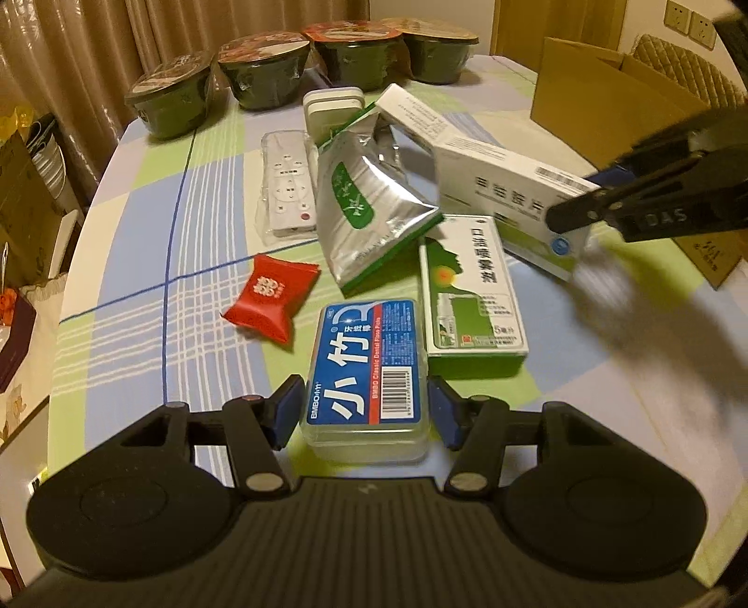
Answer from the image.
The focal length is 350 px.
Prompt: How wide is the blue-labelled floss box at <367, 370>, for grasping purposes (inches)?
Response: 1.9in

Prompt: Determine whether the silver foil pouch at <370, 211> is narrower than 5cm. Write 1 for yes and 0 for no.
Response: 0

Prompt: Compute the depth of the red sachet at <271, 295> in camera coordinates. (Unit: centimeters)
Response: 21.3cm

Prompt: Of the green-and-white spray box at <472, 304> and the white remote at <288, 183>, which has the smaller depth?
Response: The green-and-white spray box

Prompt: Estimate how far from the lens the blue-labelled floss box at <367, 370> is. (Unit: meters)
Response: 0.142m

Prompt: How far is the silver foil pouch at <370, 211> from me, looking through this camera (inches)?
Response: 8.9in

